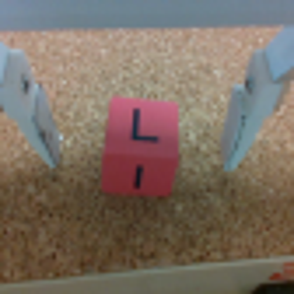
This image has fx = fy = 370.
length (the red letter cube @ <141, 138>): 4.7 cm
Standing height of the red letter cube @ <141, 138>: 3.6 cm
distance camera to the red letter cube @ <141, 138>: 16.9 cm
